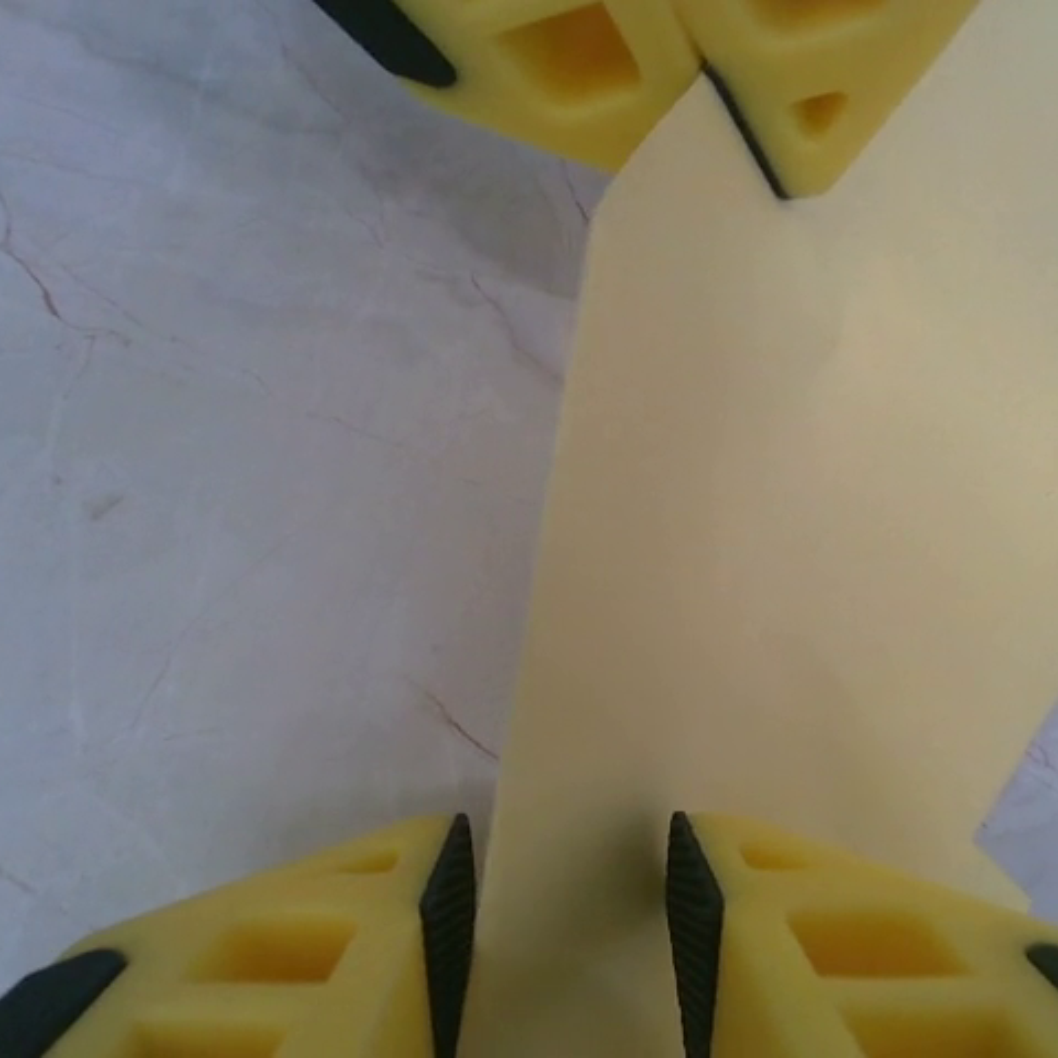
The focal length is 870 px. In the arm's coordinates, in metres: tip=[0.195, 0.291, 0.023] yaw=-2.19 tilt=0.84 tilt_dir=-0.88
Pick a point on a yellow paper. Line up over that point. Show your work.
Yellow paper: at (889, 419)
Going straight down, the gripper lands at: (564, 858)
Error right in the image ≈ 0.047 m
Error up in the image ≈ 0.057 m
Image right, in the arm's axes = (cos(yaw), sin(yaw)) = (cos(-2.19), sin(-2.19)) = (-0.580, -0.814)
Image up, in the arm's axes = (-sin(yaw), cos(yaw)) = (0.814, -0.580)
Move = error right × image right + error up × image up = 0.047 × (-0.580, -0.814) + 0.057 × (0.814, -0.580) = (0.019, -0.071) m
Target = tip + move = (0.195, 0.291) + (0.019, -0.071) = (0.214, 0.220) m
Length of the move = √(0.019² + (-0.071)²) = 0.073 m
Lined up already (within 0.02 m)? 0.073 ≥ 0.02, so no
